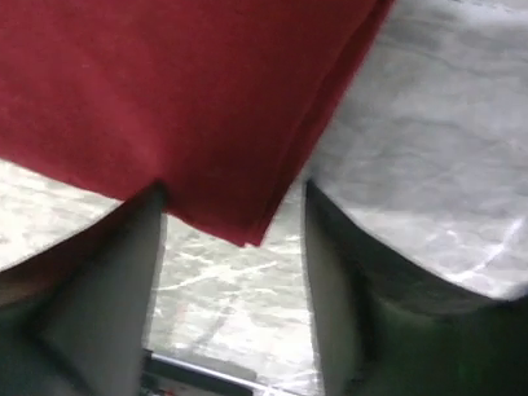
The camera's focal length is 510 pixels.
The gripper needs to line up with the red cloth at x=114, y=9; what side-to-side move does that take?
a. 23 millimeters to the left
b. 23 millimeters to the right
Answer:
a
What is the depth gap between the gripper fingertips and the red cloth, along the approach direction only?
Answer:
6 millimeters
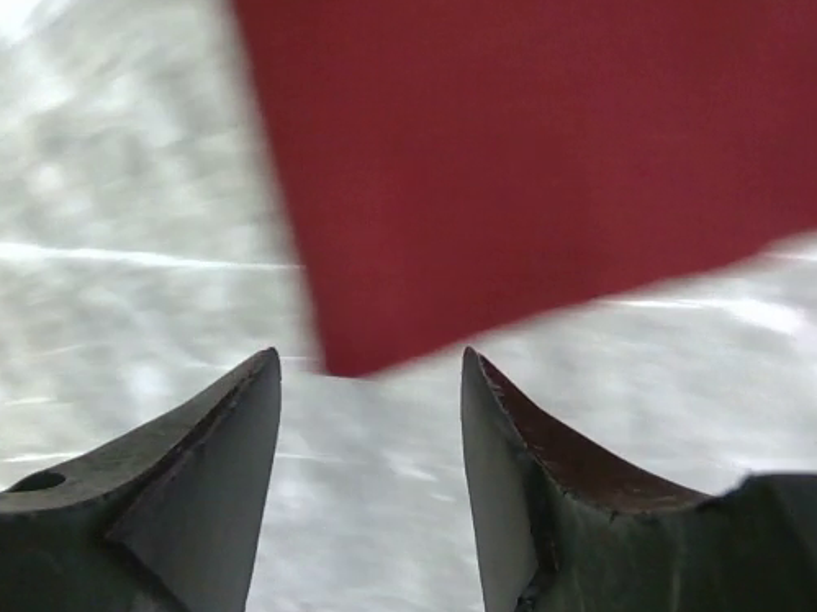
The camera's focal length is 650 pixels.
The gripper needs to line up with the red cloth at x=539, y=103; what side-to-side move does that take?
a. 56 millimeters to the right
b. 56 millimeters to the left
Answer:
a
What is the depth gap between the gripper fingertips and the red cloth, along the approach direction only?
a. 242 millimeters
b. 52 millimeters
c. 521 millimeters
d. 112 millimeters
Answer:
d
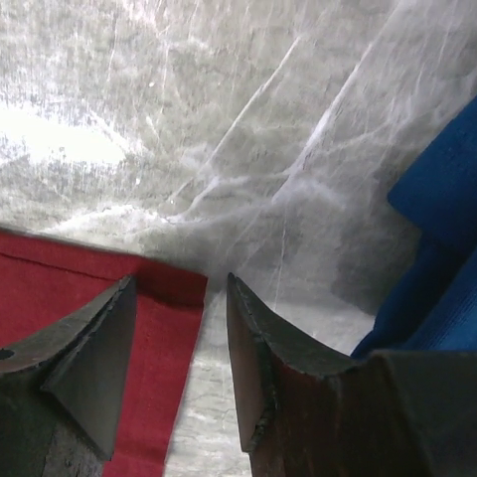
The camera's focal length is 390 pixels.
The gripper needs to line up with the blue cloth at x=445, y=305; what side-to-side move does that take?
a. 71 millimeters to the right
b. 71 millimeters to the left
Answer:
a
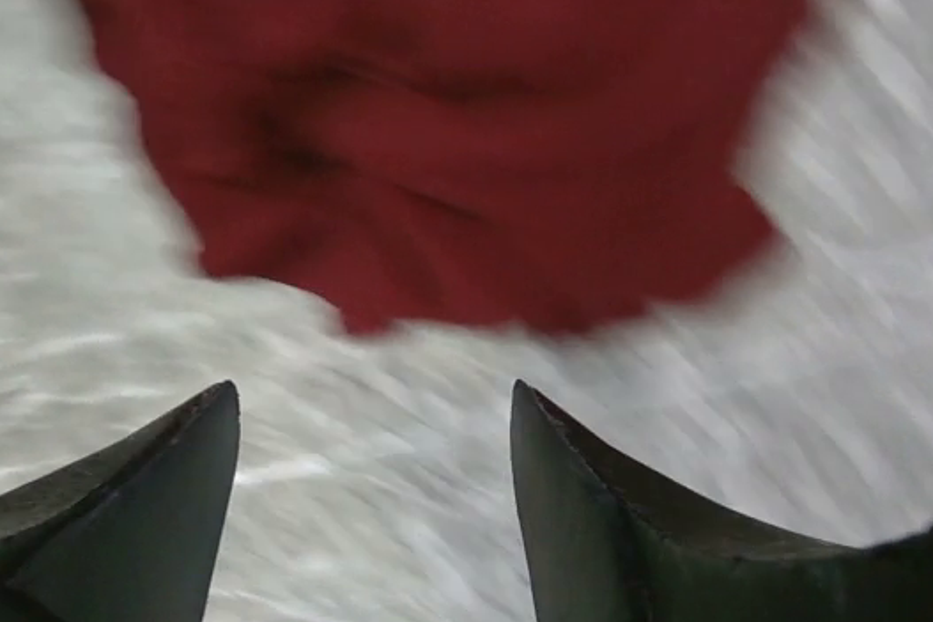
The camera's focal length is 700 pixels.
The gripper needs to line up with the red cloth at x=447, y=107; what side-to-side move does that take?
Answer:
20 millimeters to the right
